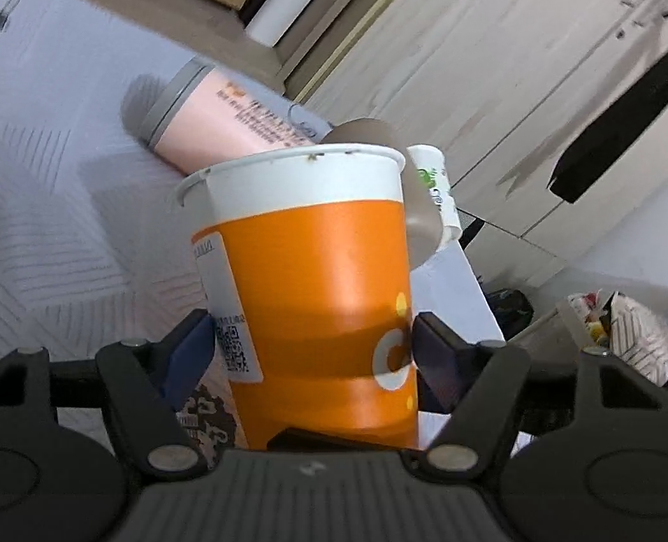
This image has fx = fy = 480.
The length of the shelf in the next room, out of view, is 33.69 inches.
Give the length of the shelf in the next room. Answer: 33.69 inches
Report the point-to-point distance between the point at 612,127 and the orange paper cup at 317,302. Answer: 87.4 cm
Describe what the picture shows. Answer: A black gripper holds an orange and white paper cup over a light patterned surface, with a pink container with a grey end and other items lying behind it.
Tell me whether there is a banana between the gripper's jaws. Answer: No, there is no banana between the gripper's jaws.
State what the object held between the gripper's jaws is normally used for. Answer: Holding drinks
I want to know how far the point at 347,182 is from the camera. Answer: 12.5 cm
What's the distance to the point at 99,61 from the camera position? Answer: 28.3 cm
